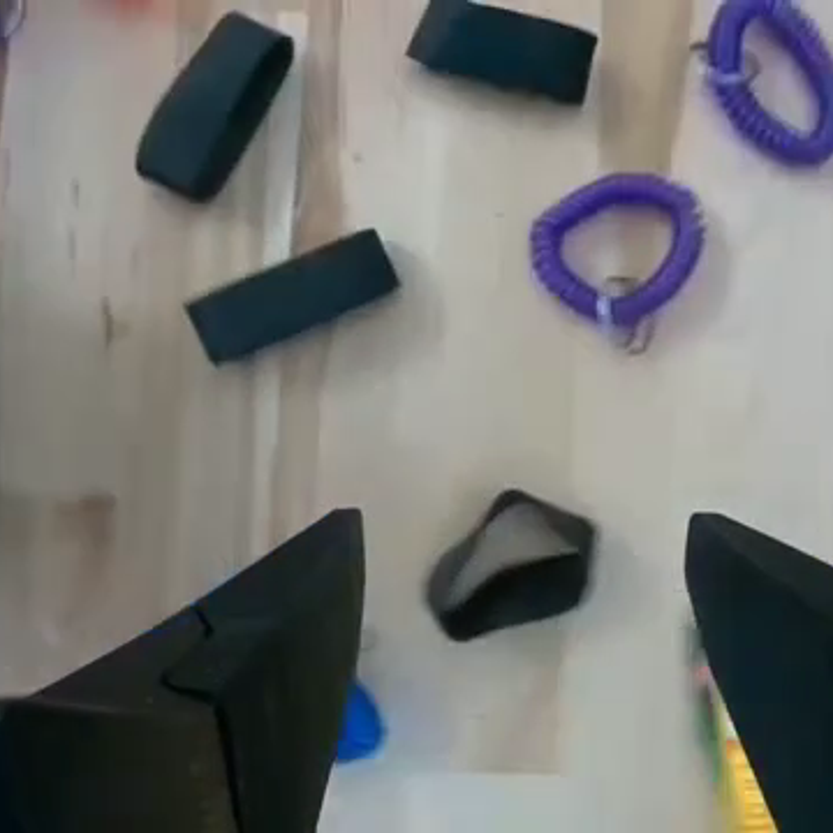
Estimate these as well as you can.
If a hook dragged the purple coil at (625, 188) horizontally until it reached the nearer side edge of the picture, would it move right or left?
right

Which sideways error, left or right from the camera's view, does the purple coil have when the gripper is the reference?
right

